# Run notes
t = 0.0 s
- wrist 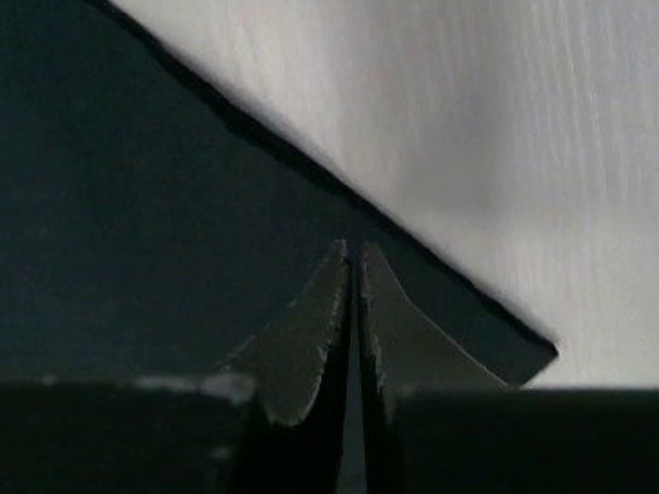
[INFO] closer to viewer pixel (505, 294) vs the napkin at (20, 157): Pixel (505, 294)
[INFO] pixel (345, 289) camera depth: 118 mm
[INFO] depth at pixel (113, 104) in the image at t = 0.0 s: 182 mm
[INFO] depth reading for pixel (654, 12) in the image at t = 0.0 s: 131 mm
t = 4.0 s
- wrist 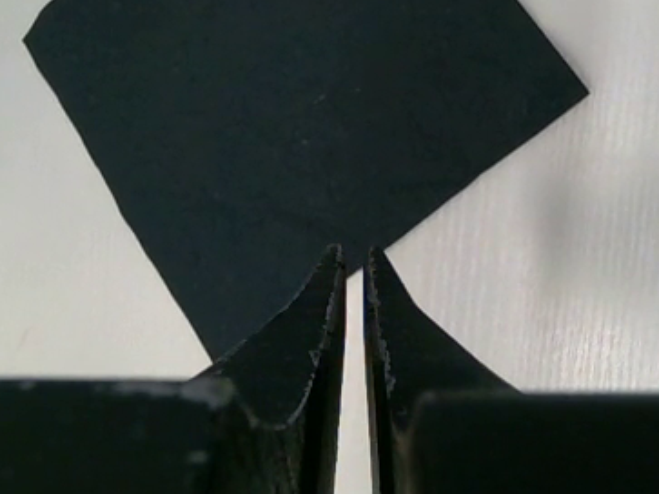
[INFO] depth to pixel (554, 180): 247 mm
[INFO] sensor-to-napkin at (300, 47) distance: 286 mm
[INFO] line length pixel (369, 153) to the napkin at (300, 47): 53 mm
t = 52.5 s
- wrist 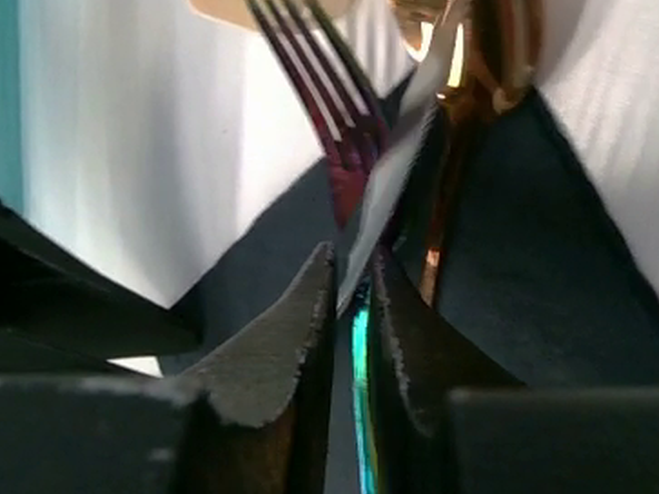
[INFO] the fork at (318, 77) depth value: 164 mm
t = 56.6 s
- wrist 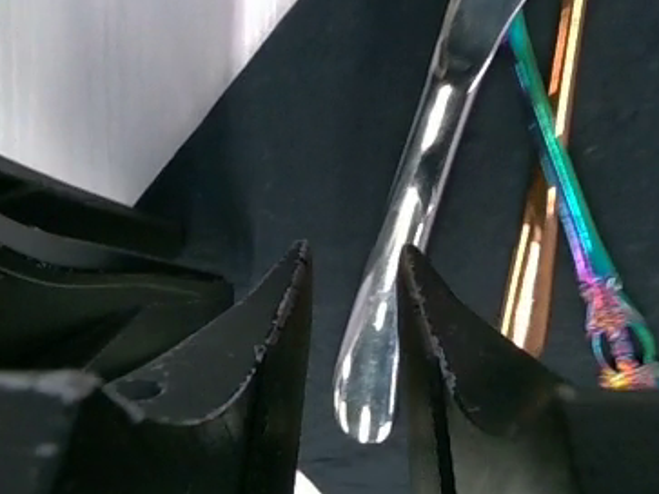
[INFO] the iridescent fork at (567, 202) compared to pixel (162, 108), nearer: The iridescent fork at (567, 202)
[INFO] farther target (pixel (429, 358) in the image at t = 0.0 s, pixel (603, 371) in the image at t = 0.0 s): Pixel (603, 371) in the image at t = 0.0 s
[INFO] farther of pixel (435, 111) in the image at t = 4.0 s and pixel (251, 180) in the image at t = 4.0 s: Pixel (251, 180) in the image at t = 4.0 s
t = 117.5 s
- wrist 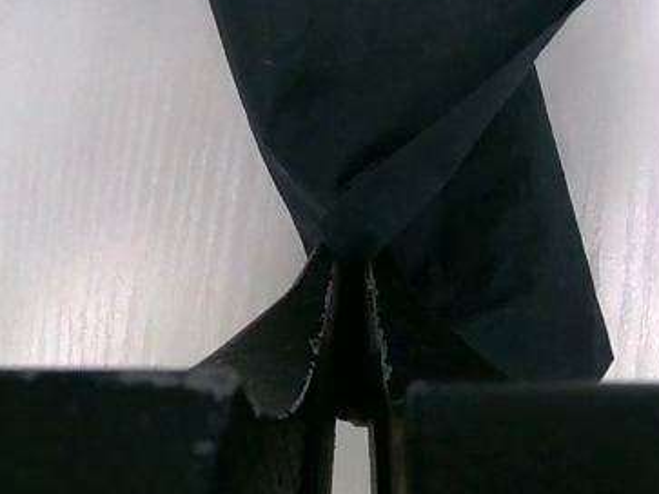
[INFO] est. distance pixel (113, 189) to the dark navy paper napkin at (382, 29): 75 mm
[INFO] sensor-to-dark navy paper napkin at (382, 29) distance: 155 mm
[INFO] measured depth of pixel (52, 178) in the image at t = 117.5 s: 175 mm
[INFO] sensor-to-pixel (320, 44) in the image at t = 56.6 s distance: 174 mm
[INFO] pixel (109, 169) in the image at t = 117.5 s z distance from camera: 173 mm
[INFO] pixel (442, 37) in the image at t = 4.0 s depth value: 257 mm
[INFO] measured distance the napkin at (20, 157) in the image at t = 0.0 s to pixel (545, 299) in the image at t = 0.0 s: 146 mm
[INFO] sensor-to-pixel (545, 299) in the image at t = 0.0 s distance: 171 mm
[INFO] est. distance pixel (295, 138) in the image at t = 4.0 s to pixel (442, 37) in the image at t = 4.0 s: 75 mm
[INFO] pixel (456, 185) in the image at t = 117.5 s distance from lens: 157 mm
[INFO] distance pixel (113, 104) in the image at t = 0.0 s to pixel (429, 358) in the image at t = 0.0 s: 125 mm
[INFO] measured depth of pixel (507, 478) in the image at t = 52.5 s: 32 mm
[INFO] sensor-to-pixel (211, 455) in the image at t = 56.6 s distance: 51 mm
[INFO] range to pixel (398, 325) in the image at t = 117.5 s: 100 mm
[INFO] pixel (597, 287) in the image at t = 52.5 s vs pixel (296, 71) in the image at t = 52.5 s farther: Pixel (296, 71) in the image at t = 52.5 s
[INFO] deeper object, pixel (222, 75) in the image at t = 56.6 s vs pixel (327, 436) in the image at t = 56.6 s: Pixel (327, 436) in the image at t = 56.6 s
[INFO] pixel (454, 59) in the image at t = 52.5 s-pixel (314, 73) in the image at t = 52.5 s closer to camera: Pixel (454, 59) in the image at t = 52.5 s
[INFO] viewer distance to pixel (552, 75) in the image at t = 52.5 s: 128 mm
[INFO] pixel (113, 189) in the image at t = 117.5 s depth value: 174 mm
